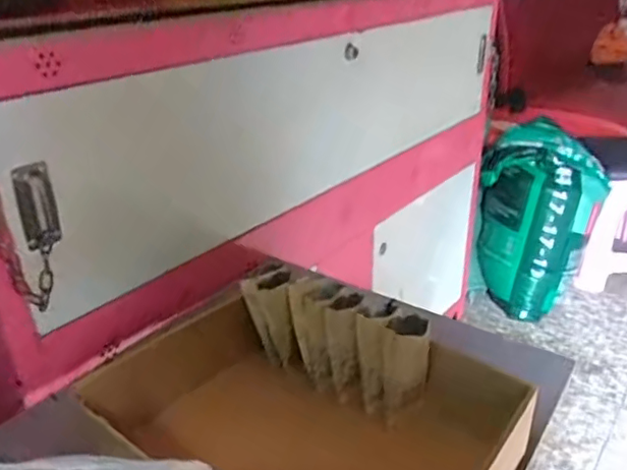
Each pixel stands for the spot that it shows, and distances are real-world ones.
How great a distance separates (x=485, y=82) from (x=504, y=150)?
365 mm

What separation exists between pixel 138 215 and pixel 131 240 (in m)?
0.047

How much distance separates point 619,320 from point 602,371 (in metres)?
0.284

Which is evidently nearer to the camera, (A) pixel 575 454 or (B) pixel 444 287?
(A) pixel 575 454

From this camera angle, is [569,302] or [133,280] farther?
[569,302]

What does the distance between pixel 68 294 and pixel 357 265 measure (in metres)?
0.930

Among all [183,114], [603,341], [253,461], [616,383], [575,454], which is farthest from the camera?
[603,341]

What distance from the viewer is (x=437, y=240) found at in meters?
1.583

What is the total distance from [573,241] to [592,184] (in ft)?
0.540

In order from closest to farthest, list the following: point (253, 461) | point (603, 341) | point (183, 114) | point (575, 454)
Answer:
point (253, 461) → point (183, 114) → point (575, 454) → point (603, 341)

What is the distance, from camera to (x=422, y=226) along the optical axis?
5.101 feet

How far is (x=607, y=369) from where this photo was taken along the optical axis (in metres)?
1.490

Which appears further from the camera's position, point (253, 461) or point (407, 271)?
point (407, 271)

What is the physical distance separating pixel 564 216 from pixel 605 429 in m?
0.550

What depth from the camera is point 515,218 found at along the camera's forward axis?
163.8cm

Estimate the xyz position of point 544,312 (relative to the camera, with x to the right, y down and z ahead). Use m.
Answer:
(0.661, 0.223, 1.702)

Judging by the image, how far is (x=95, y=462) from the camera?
1.106 ft

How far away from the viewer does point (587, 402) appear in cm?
138.6

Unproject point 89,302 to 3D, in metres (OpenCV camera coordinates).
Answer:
(-0.378, 0.114, 1.040)

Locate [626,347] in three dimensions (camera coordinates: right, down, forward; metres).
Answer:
(0.840, 0.302, 1.583)

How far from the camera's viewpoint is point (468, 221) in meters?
1.591

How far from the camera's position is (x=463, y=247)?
1.620 metres

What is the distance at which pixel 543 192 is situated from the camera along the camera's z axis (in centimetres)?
160.4
